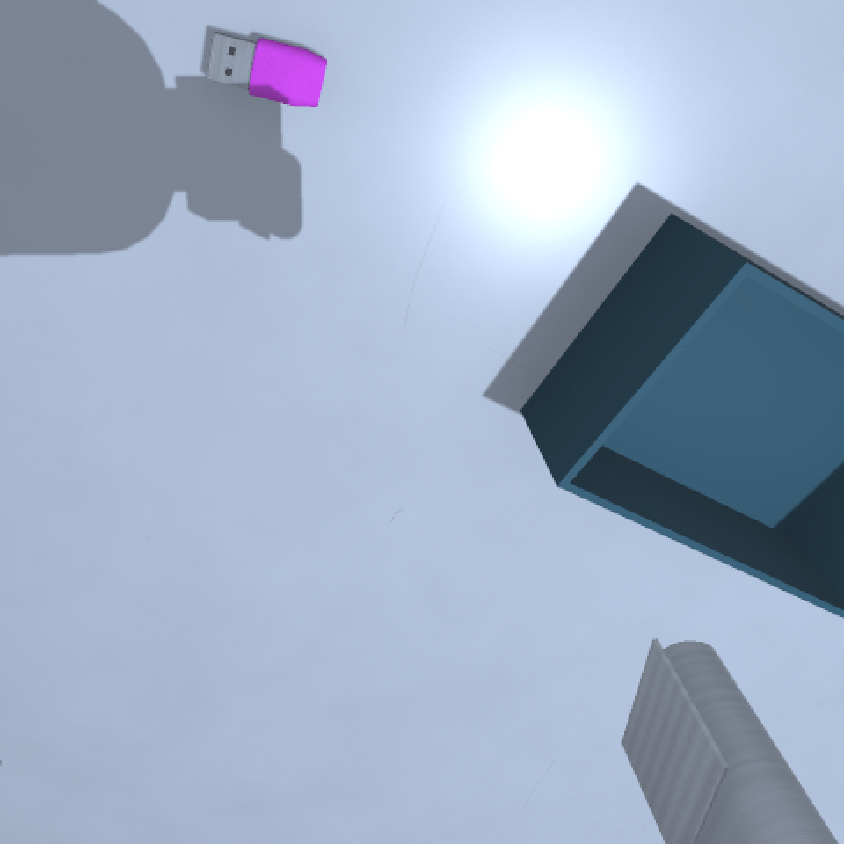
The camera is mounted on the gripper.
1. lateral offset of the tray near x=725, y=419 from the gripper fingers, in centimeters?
15.3 centimeters to the right.
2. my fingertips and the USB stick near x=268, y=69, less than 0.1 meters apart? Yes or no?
no
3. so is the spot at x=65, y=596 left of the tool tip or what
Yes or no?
yes
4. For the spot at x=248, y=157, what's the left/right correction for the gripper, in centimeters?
Roughly 1.5 centimeters to the left.
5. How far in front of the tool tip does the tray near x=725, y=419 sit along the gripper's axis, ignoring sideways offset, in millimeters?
About 155 millimeters, forward only.
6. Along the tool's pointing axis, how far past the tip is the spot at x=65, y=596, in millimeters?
The spot at x=65, y=596 is 164 millimeters ahead.
